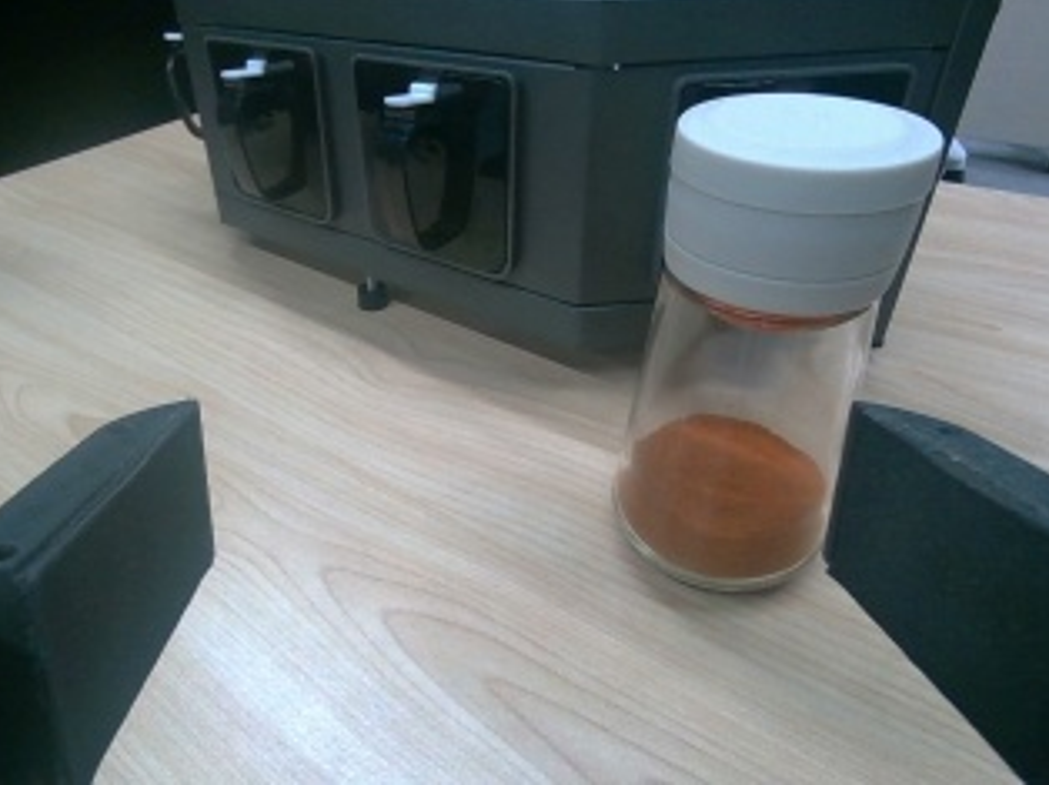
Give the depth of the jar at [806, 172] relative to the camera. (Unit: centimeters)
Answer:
About 13 centimeters
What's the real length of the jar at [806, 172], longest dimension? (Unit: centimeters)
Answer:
About 12 centimeters
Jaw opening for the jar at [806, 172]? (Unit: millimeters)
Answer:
About 45 millimeters
